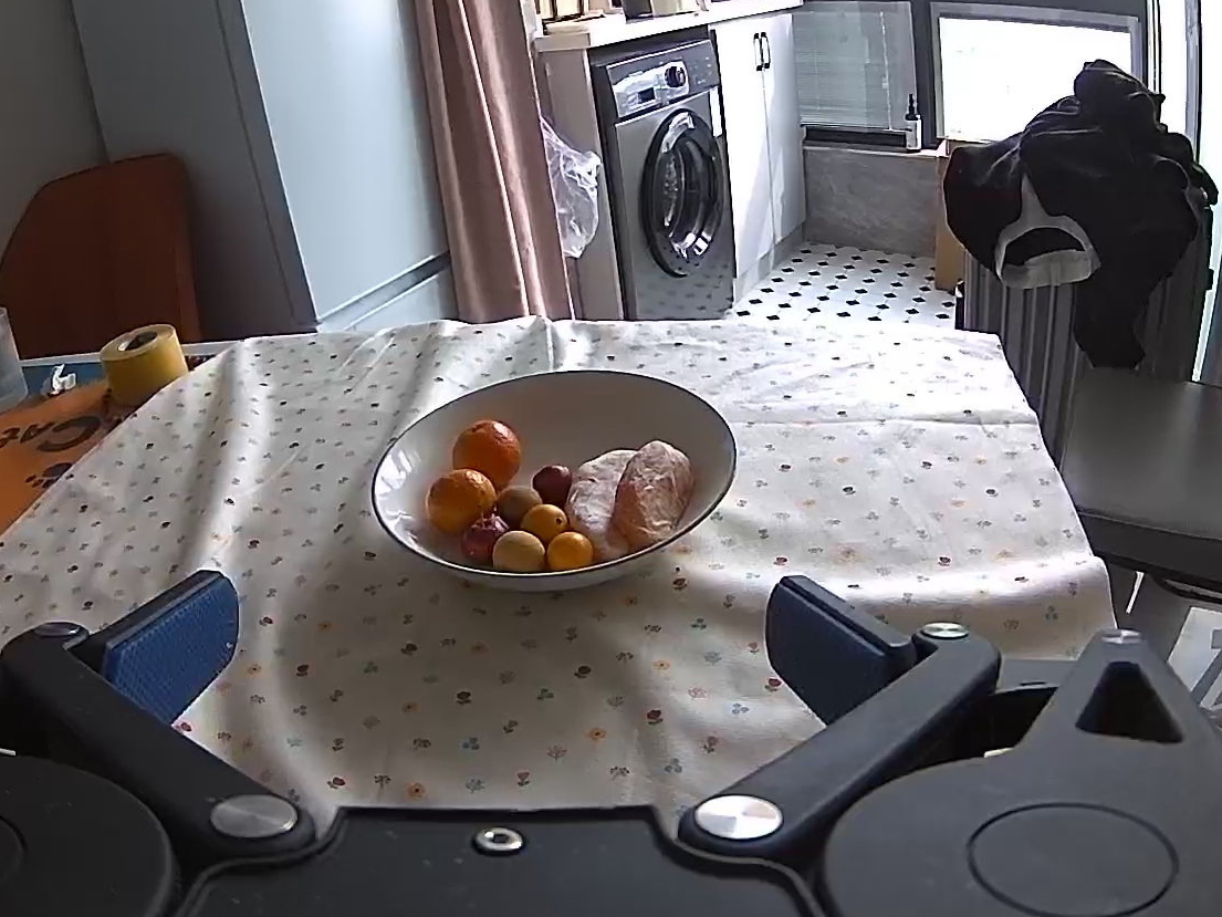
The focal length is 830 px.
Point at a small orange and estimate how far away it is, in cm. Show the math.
Position in the image: (489, 447)
Endpoints: (459, 435), (520, 466)
Apparent span = √((520 − 459)² + (466 − 435)²) = 68 px
Actual span ≈ 4.1 cm
Distance = focal length × actual span ÷ apparent span = 830 × 4.1 ÷ 68 = 50.0 cm
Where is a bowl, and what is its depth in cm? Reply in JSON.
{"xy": [570, 417], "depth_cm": 53.6}
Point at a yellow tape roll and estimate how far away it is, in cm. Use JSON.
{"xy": [145, 357], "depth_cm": 71.8}
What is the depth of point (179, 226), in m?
1.241
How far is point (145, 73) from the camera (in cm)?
126.0
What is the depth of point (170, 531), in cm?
52.3
